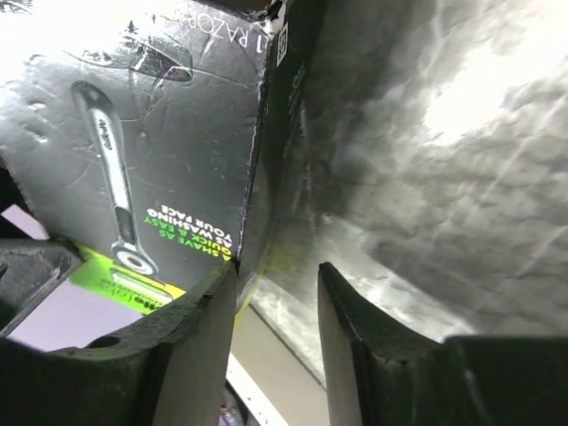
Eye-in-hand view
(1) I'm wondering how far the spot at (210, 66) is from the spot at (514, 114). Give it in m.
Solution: approx 0.073 m
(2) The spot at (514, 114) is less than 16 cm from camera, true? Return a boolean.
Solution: true
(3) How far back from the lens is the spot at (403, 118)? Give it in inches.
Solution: Maybe 4.5 in.
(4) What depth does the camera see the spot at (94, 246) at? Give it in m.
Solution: Looks like 0.180 m.
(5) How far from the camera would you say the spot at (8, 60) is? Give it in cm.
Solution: I'd say 11.6 cm.
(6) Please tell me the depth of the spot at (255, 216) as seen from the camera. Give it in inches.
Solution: The camera is 5.6 in from the spot at (255, 216).
